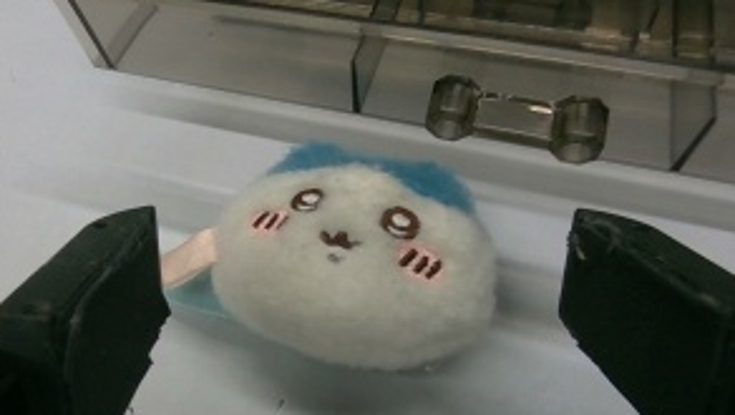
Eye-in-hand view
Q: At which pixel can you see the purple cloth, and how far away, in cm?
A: This photo doesn't show any purple cloth.
Q: What's the depth of the plush at column 353, row 272 in this frame? No need to be exact. Answer in a sentence.
A: The plush at column 353, row 272 lies at roughly 11 centimetres from the camera.
